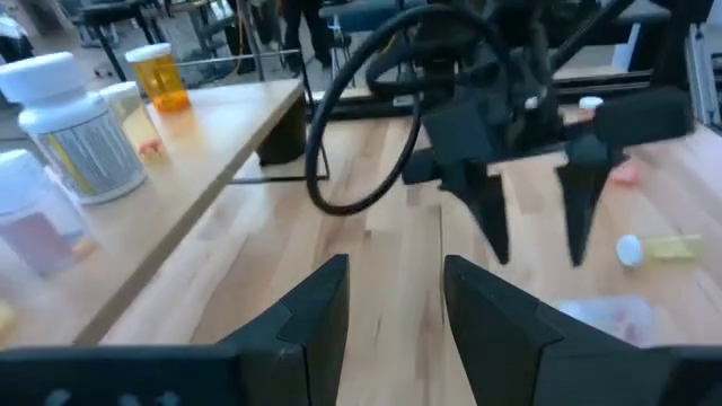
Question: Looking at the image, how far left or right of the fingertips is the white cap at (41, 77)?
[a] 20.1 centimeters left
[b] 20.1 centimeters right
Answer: a

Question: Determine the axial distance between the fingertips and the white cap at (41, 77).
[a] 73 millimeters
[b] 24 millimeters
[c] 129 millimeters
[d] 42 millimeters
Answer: c

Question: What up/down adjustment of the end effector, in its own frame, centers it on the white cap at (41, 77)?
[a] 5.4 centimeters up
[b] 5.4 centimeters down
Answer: a

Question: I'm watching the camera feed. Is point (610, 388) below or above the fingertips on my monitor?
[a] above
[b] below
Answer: b

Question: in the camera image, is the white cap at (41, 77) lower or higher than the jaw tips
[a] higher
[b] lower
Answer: a

